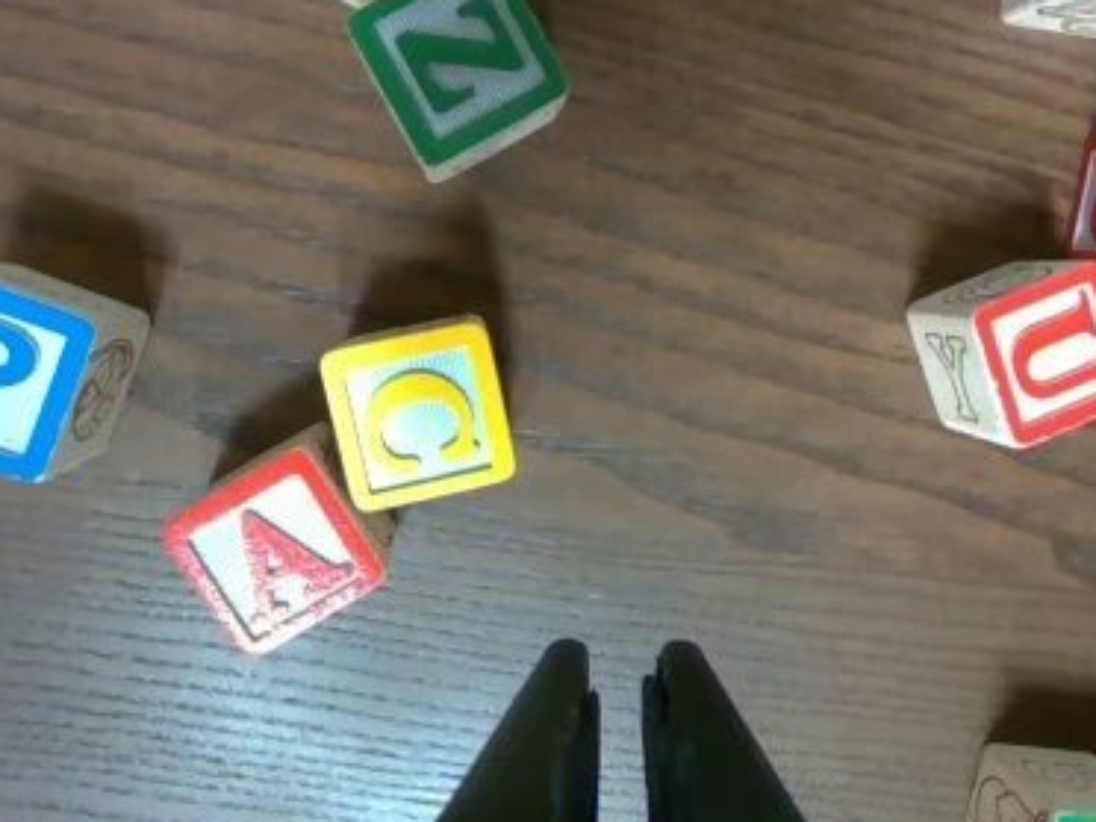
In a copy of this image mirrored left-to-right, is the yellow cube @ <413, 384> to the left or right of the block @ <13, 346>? left
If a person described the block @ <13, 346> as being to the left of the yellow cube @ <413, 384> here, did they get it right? yes
